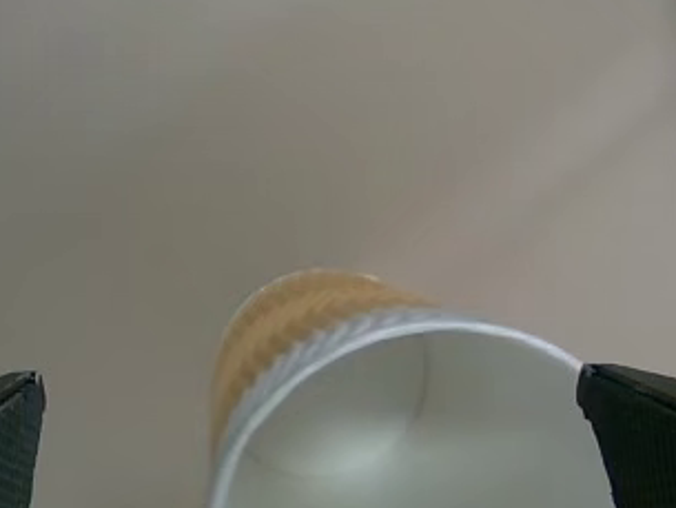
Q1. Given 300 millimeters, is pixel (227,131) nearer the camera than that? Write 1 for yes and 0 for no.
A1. 1

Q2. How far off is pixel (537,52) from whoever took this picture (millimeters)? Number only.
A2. 225

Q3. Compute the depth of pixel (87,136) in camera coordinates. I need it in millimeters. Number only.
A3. 199

